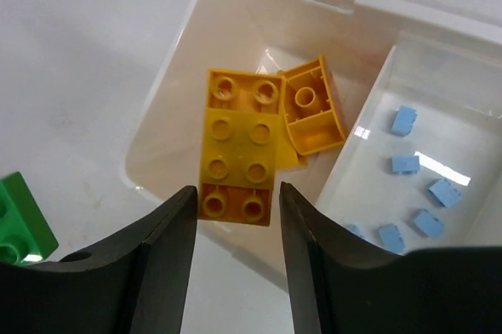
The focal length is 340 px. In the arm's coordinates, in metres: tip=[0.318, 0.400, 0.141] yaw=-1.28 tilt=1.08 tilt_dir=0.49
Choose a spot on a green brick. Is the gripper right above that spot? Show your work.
Green brick: pixel (13, 230)
Going straight down, the gripper lands at: (238, 191)
Error right in the picture ≈ -0.058 m
Error up in the picture ≈ -0.014 m
Picture right, in the arm's axes = (cos(yaw), sin(yaw)) = (cos(-1.28), sin(-1.28)) = (0.287, -0.958)
Picture up, in the arm's axes = (-sin(yaw), cos(yaw)) = (0.958, 0.287)
Move = error right * picture right + error up * picture up = -0.058 * (0.287, -0.958) + (-0.014) * (0.958, 0.287) = (-0.030, 0.052) m
Target = tip + move = (0.318, 0.400) + (-0.030, 0.052) = (0.288, 0.452) m
Length of the move = sqrt((-0.030)^2 + 0.052^2) = 0.060 m
Lined up (within 0.02 m)? 0.060 >= 0.02, so no
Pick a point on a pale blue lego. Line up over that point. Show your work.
Pale blue lego: pixel (442, 189)
Going straight down, the gripper lands at: (238, 191)
Error right in the picture ≈ 0.095 m
Error up in the picture ≈ 0.003 m
Picture right, in the arm's axes = (cos(yaw), sin(yaw)) = (cos(-1.28), sin(-1.28)) = (0.287, -0.958)
Picture up, in the arm's axes = (-sin(yaw), cos(yaw)) = (0.958, 0.287)
Move = error right * picture right + error up * picture up = 0.095 * (0.287, -0.958) + 0.003 * (0.958, 0.287) = (0.030, -0.090) m
Target = tip + move = (0.318, 0.400) + (0.030, -0.090) = (0.348, 0.310) m
Length of the move = sqrt(0.030^2 + (-0.090)^2) = 0.095 m
Lined up to begin with (within 0.02 m)? 0.095 >= 0.02, so no
